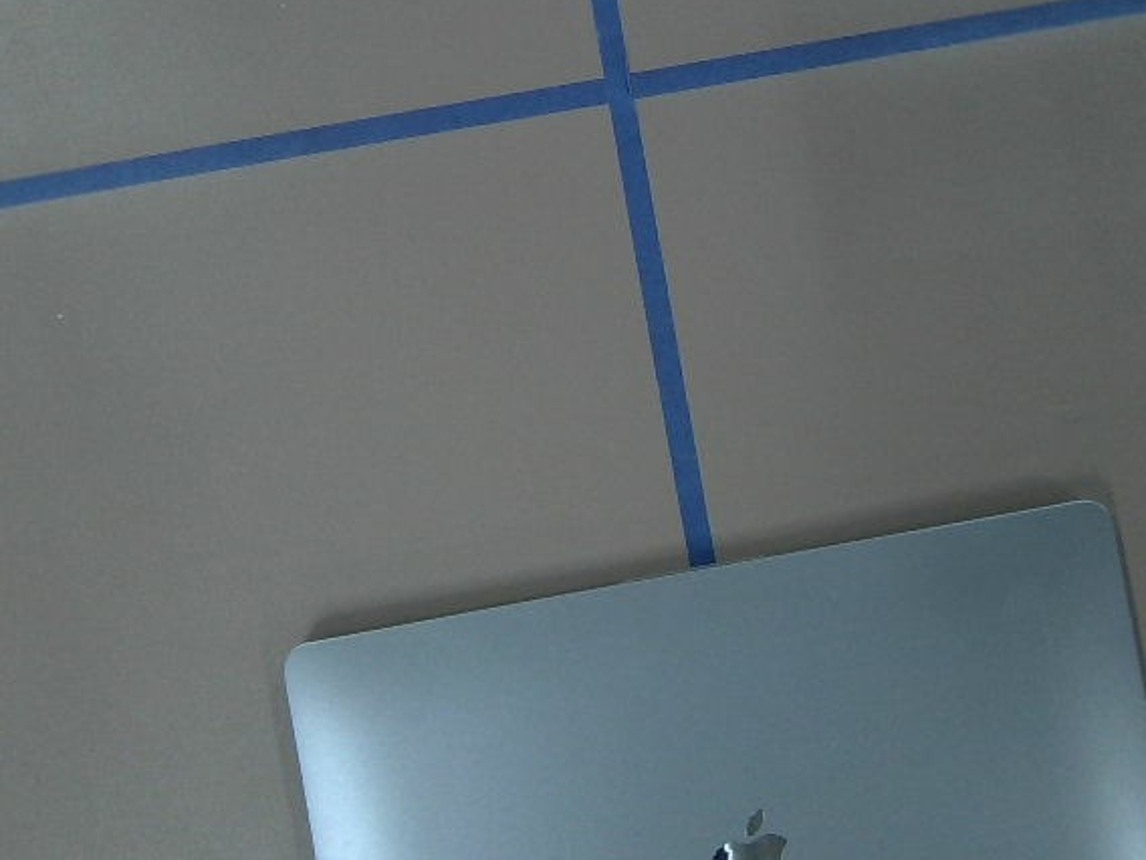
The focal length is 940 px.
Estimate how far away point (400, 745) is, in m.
0.333
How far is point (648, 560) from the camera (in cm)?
34.4
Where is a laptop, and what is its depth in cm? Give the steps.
Position in the image: (927, 693)
Edges: (312, 823), (1142, 677)
Span in the image = sqrt((1142 - 312)^2 + (823 - 677)^2) = 843 px
True span ≈ 30.1 cm
Depth = focal length * true span / span in the image = 940 * 30.1 / 843 = 33.6 cm
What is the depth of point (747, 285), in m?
0.347
